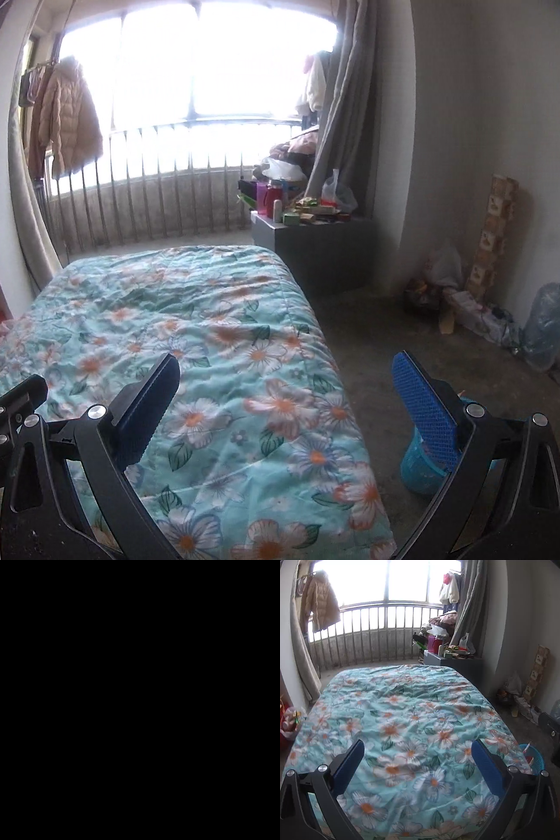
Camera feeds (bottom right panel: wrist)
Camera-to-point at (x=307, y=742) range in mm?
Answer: 224 mm
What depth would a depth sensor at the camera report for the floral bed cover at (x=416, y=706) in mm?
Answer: 372 mm
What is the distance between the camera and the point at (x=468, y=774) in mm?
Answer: 211 mm
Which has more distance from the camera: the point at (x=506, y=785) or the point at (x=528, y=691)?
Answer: the point at (x=528, y=691)
